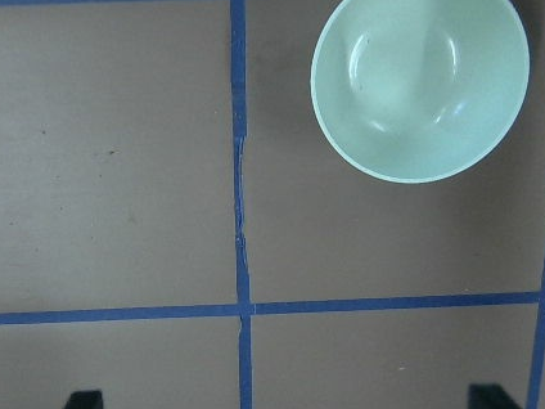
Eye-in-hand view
[request] In three-dimensional space, how far apart are the spot at pixel [415, 304] and the spot at pixel [172, 8]?
[reply] ~29 centimeters
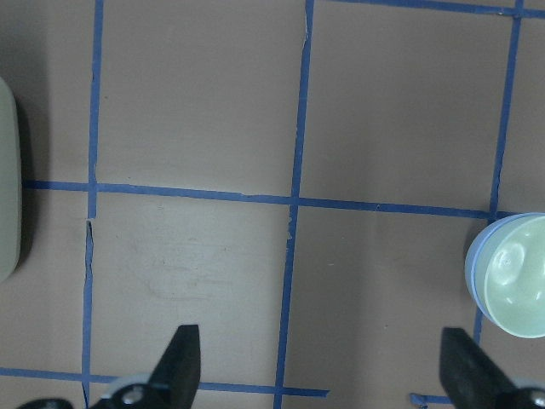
[request] In three-dimensional space, how far apart are the spot at pixel [147, 302] and the spot at pixel [524, 246]?
[reply] ~46 centimeters
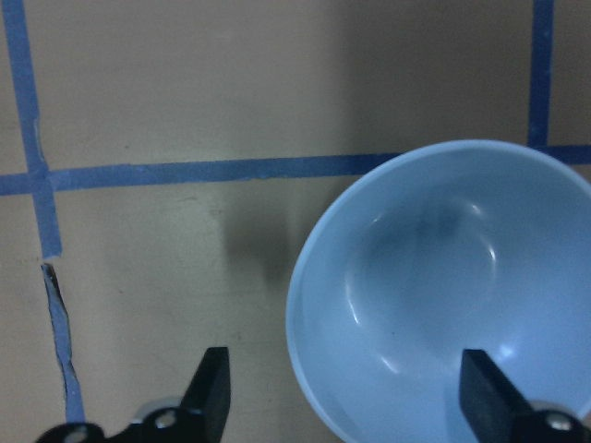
[request] In three-dimensional space, how far apart are the spot at pixel [400, 287] and the spot at pixel [47, 55]?
[reply] ~20 centimeters
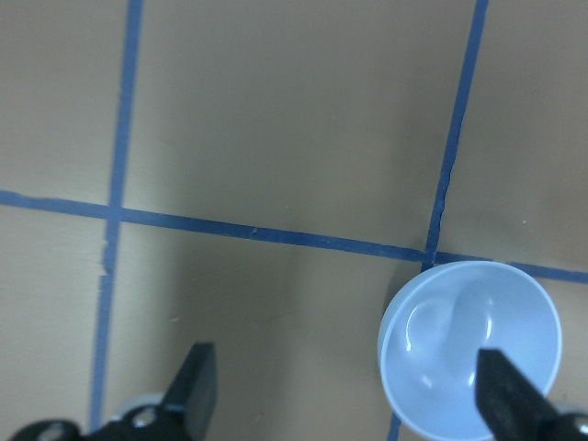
[request] In three-dimensional space, how far apart are the spot at pixel [416, 178] and the spot at pixel [248, 67]?
[reply] ~15 centimeters
